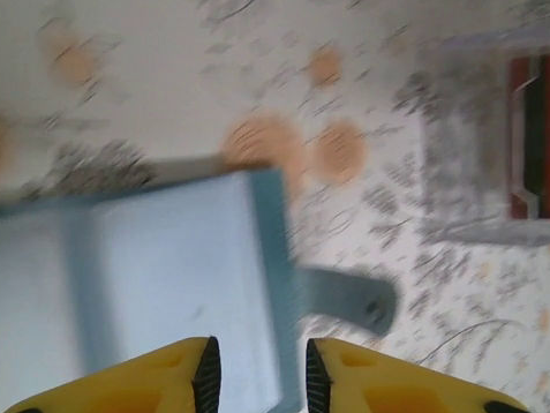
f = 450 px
Hey, which is nearer the camera, the surface at (298, 391) or the surface at (454, 246)? Answer in a sentence. The surface at (298, 391) sits closer.
Looking at this photo, what's the depth of the surface at (228, 30), in centimeters? Answer in a sentence. The camera is 16.6 cm from the surface at (228, 30).
Which of the surface at (198, 103) and the surface at (115, 199) is at the greater distance from the camera? Answer in a sentence. It would be the surface at (198, 103).
Who's farther from the camera here, the surface at (435, 1) or the surface at (300, 411)? Answer in a sentence. The surface at (435, 1) sits farther back.
From the surface at (300, 411), how far is the surface at (228, 30), in centimeters? Tell me briefly. About 15.7 cm, straight-line.
